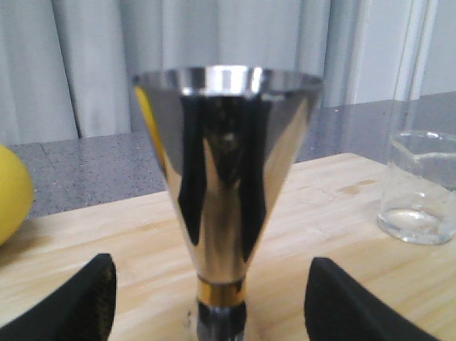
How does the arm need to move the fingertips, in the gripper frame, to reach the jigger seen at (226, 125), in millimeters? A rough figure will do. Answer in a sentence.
Reaching the jigger seen at (226, 125) means the fingers travel 2 mm right, 54 mm up and 24 mm back.
